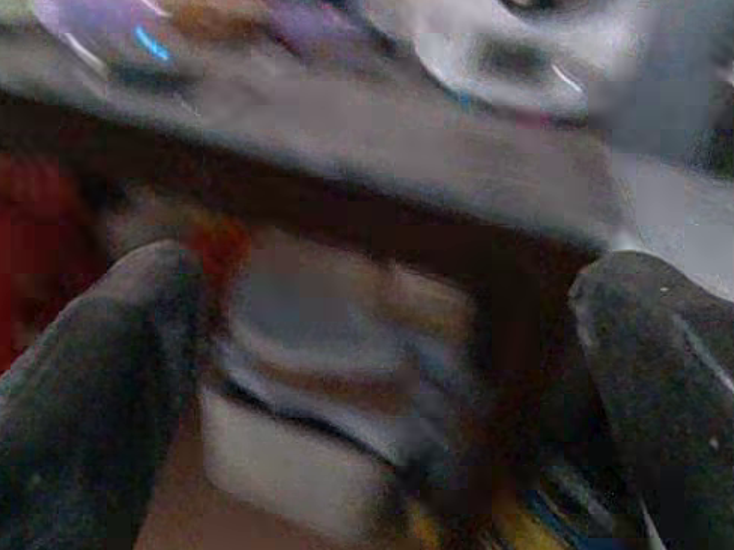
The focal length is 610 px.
**Question:** What is the distance between the white appliance @ (530, 32) and the point at (322, 463), measured point to point? (Unit: centimetres)
**Answer:** 65.7 cm.

**Question:** Please tell me whether the white appliance @ (530, 32) or the point at (644, 392) is farther from the camera.
**Answer:** The white appliance @ (530, 32).

**Question:** Range to the point at (322, 463)? (Unit: centimetres)
**Answer:** 87.6 cm.

**Question:** From where this photo was taken, how far away is the point at (378, 143)? (Unit: centimetres)
**Answer:** 52.5 cm.

**Question:** How far apart are the point at (378, 143) and the point at (90, 398) in real space, point to point? (Unit: centimetres)
**Answer:** 48.1 cm.

**Question:** Determine the distance from the point at (86, 410) to the point at (27, 394). (Unit: centimetres)
**Answer:** 0.6 cm.

**Question:** distance from the point at (18, 380) to the point at (644, 392)? (Unit: centimetres)
**Answer:** 7.5 cm.

**Question:** What's the depth to the point at (86, 410)? (Unit: centimetres)
**Answer:** 6.2 cm.

